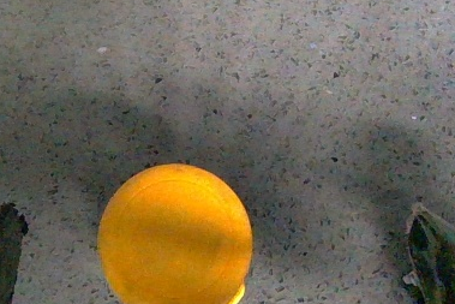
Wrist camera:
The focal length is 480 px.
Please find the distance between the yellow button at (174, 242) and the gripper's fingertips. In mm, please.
12 millimetres
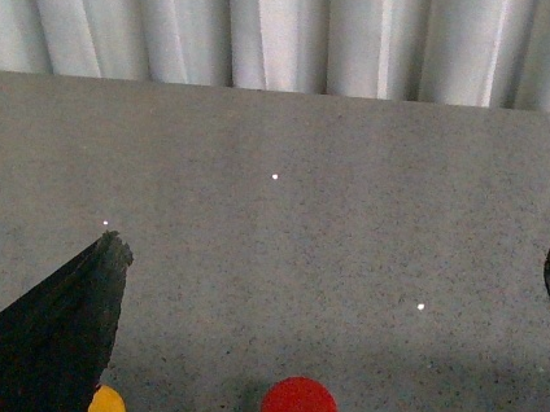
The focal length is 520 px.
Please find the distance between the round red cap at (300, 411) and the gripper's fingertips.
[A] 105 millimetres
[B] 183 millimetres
[B]
